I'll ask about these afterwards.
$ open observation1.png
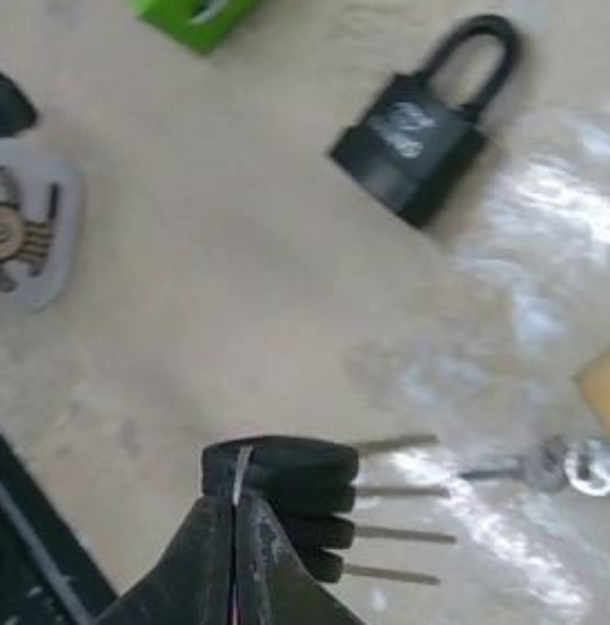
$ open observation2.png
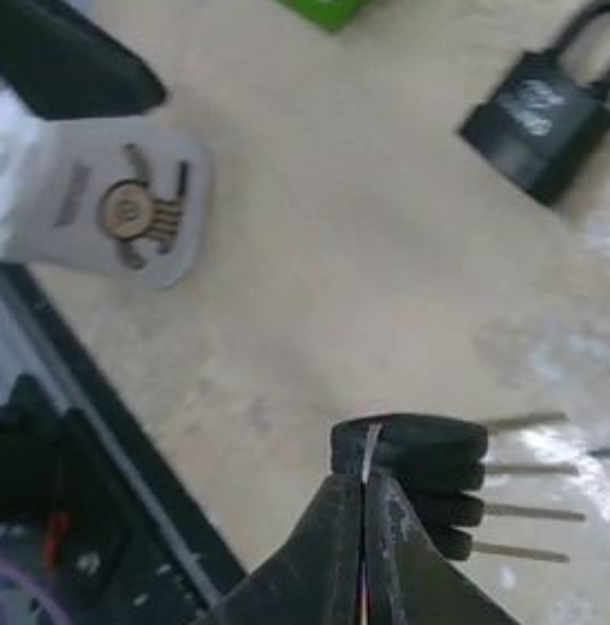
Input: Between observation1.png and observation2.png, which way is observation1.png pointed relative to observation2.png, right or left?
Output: right
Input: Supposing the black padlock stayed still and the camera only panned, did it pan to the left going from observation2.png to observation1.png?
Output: no
